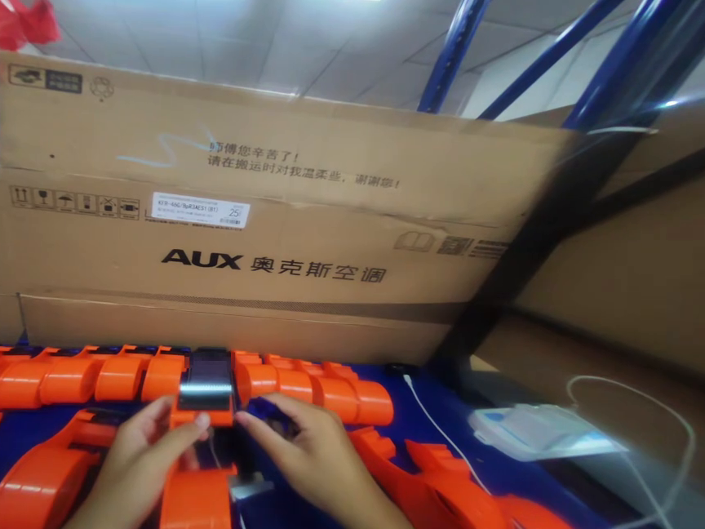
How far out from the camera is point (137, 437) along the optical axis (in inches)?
6.85

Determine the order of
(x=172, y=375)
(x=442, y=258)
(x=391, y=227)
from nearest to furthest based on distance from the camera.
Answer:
1. (x=172, y=375)
2. (x=391, y=227)
3. (x=442, y=258)

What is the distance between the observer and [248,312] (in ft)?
1.526

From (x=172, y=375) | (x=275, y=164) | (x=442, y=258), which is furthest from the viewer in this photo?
(x=442, y=258)

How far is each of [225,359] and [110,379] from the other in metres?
0.213

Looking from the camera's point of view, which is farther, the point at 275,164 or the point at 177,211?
the point at 275,164

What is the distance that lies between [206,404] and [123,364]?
0.175 metres

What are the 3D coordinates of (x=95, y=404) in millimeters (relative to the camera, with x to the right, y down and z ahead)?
(-320, 256, 241)

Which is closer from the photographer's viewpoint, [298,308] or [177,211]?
[177,211]

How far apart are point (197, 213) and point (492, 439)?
61.6cm

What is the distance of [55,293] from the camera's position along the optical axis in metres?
0.275

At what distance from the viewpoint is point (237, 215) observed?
367 mm

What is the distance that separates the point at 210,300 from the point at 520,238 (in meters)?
0.543

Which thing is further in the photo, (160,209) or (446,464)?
(446,464)

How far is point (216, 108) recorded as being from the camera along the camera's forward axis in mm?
316

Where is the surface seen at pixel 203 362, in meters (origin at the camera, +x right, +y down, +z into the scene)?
(-0.252, 0.242, 0.420)

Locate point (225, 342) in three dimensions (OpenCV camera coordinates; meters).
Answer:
(-0.239, 0.214, 0.485)

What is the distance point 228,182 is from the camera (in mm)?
345

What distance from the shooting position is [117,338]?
1.198 feet

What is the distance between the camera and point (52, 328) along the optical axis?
0.295 m

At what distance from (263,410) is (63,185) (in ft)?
1.477

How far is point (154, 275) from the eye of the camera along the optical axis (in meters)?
0.345

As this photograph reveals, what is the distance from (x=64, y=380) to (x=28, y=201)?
0.338m
